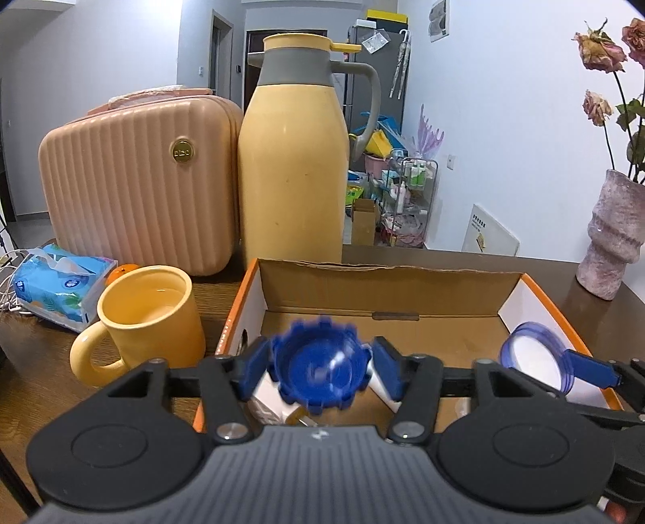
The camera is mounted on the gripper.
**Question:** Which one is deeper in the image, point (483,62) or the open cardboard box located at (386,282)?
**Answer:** point (483,62)

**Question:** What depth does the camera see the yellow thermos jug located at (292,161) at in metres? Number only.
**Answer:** 0.312

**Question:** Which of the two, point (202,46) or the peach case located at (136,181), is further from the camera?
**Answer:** point (202,46)

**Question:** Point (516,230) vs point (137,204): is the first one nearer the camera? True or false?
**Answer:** false

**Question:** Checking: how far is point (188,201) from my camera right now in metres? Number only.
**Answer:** 0.322

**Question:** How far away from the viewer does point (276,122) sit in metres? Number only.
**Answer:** 0.296

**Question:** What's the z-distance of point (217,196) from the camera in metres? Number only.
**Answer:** 0.327

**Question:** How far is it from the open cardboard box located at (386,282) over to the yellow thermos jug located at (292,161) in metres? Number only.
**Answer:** 0.168

